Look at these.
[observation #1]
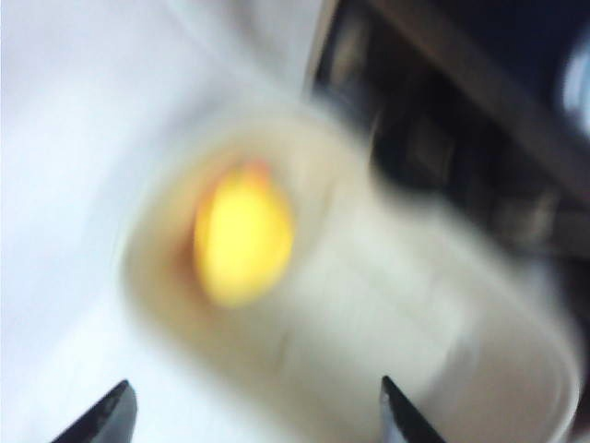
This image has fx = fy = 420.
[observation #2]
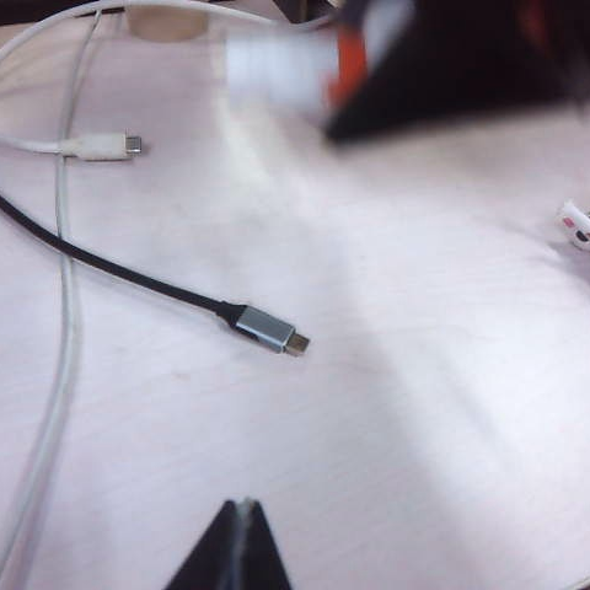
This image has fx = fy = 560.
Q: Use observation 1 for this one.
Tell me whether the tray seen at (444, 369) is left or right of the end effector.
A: Right
